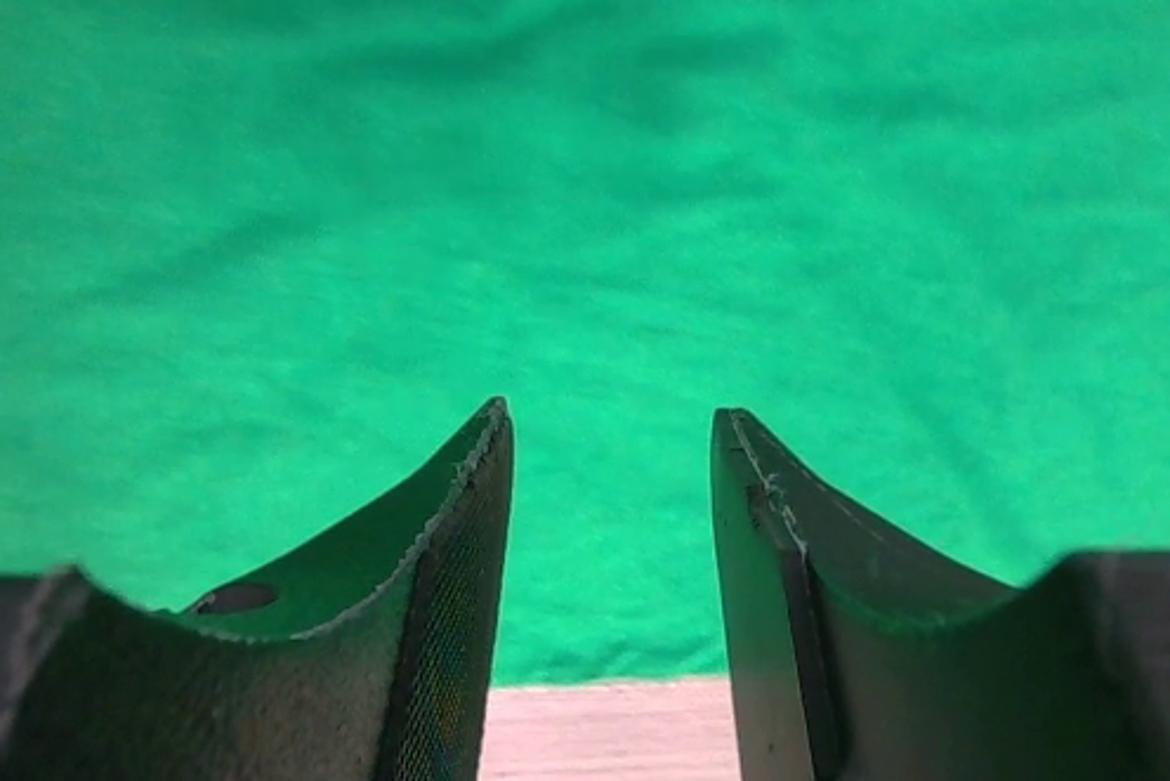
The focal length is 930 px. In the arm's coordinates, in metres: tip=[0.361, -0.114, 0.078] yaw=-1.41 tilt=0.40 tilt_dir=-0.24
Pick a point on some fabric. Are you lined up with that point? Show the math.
Fabric: pixel (902, 97)
Where the gripper would land: (572, 248)
Offset right in the picture ≈ 0.071 m
Offset up in the picture ≈ 0.032 m
Picture right, in the arm's axes = (cos(yaw), sin(yaw)) = (cos(-1.41), sin(-1.41)) = (0.160, -0.987)
Picture up, in the arm's axes = (-sin(yaw), cos(yaw)) = (0.987, 0.160)
Move = offset right × picture right + offset up × picture up = 0.071 × (0.160, -0.987) + 0.032 × (0.987, 0.160) = (0.043, -0.065) m
Goal = tip + move = (0.361, -0.114) + (0.043, -0.065) = (0.404, -0.179) m
Distance to move = √(0.043² + (-0.065)²) = 0.078 m
Lined up (within 0.02 m)? 0.078 ≥ 0.02, so no
